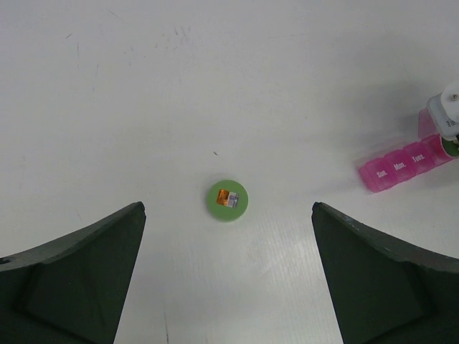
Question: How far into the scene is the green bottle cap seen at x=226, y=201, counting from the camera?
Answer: 33 cm.

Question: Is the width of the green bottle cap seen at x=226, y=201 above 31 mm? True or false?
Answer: True.

